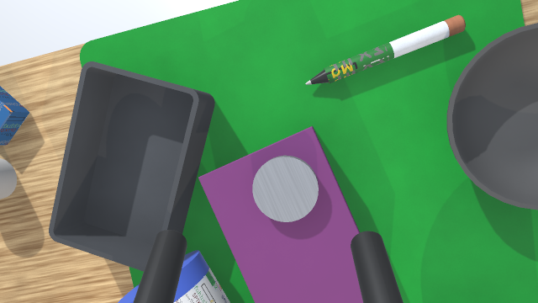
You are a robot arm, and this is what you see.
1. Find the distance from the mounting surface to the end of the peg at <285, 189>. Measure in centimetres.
0.9
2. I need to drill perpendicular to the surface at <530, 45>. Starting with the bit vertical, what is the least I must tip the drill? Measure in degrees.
50
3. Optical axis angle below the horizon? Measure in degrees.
81
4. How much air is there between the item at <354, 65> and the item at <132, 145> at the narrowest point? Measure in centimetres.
7.4
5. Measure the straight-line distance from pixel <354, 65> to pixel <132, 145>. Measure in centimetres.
18.8
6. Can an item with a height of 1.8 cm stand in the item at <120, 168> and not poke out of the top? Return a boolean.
true
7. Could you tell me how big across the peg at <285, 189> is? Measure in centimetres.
4.3
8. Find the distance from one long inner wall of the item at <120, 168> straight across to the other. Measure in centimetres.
8.3
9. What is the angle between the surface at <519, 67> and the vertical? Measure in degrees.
62
